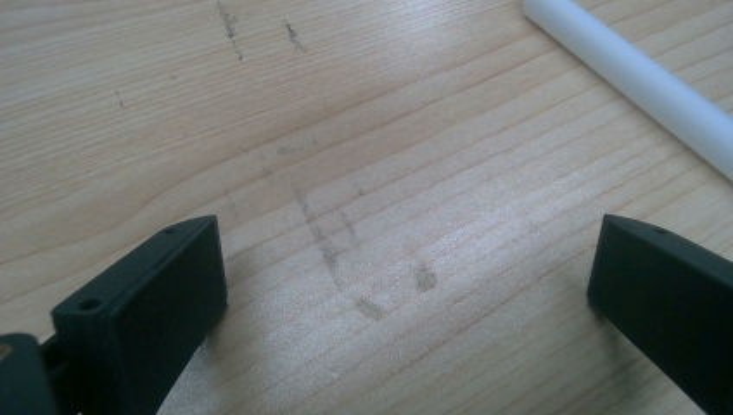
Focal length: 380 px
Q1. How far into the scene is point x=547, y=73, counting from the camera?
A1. 5.3 inches

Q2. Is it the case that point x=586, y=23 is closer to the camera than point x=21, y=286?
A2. no

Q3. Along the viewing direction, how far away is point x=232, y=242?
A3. 4.2 inches

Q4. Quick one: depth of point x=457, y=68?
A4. 5.3 inches

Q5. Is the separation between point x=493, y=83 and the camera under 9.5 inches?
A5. yes

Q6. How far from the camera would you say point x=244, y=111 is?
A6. 5.0 inches

